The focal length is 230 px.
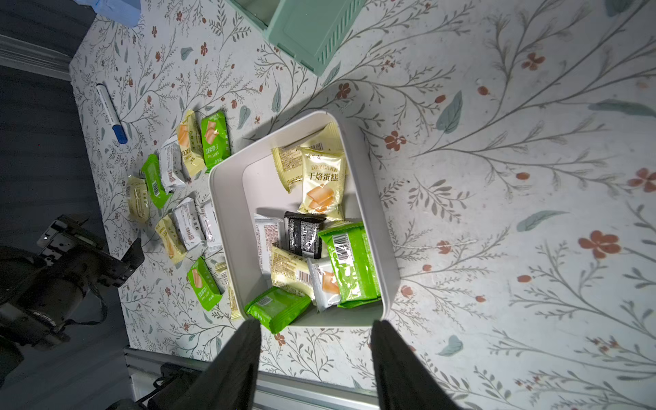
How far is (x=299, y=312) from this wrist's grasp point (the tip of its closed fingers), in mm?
168

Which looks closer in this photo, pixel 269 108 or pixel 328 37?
pixel 328 37

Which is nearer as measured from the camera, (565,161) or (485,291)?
(565,161)

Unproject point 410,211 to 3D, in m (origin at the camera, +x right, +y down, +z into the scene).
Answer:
(0.092, 0.010, 0.228)

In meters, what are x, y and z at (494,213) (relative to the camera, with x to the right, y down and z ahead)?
(0.151, 0.010, 0.195)

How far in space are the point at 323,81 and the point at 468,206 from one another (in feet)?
0.630

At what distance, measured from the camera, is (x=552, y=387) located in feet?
0.613

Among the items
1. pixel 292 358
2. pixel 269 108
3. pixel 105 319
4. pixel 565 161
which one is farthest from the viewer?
pixel 105 319

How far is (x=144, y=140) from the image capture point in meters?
0.470

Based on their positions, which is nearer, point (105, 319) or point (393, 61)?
point (393, 61)

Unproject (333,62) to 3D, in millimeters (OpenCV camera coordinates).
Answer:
(18, -143, 253)

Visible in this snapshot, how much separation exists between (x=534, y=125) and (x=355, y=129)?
140 mm

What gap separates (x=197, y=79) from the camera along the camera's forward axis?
369mm

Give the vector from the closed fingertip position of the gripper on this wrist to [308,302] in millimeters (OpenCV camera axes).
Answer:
(-11, 55, 160)

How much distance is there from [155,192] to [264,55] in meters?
0.316

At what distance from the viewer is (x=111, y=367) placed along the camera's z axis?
58.4 cm

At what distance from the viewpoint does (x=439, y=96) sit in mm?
206

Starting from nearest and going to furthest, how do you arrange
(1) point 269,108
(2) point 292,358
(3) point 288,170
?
(3) point 288,170
(1) point 269,108
(2) point 292,358

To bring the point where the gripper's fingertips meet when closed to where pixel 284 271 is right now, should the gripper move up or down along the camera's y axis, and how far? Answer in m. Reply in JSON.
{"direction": "down", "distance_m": 0.027}

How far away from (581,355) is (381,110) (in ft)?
0.809

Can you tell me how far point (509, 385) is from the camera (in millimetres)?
202

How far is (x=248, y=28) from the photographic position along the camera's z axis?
30.8cm

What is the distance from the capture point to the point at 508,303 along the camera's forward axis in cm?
19.6

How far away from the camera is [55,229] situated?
0.358m

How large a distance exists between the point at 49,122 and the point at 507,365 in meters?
1.020

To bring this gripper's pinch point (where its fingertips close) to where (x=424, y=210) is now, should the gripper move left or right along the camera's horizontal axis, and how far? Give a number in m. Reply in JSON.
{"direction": "right", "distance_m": 0.102}

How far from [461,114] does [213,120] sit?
12.36 inches
